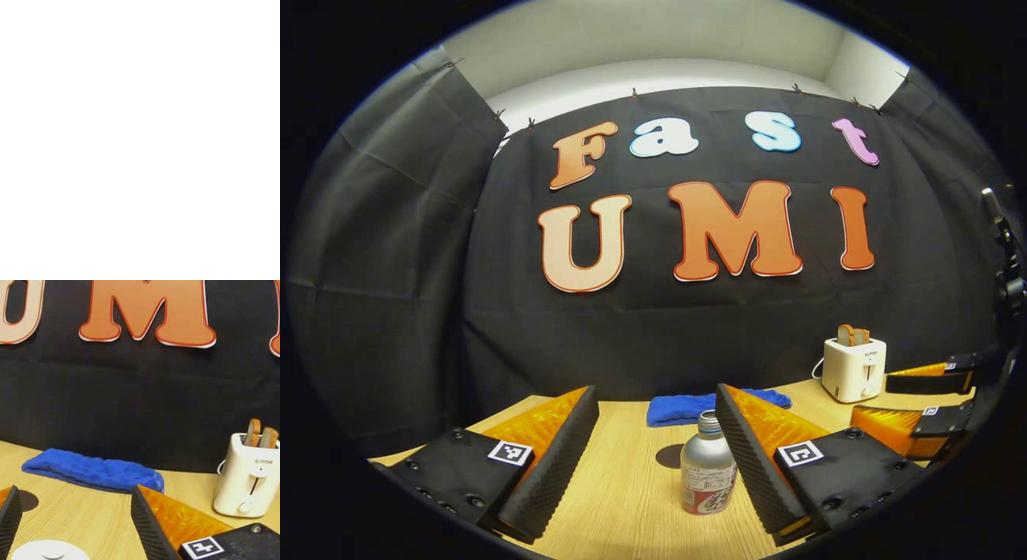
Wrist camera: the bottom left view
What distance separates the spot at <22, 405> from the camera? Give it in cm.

73.2 cm

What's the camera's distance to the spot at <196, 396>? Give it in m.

0.622 m

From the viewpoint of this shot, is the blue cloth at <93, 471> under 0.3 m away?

no

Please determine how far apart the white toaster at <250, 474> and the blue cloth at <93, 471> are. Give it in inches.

16.5 in

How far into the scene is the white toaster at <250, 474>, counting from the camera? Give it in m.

0.437 m

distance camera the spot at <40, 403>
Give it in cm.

71.6 cm

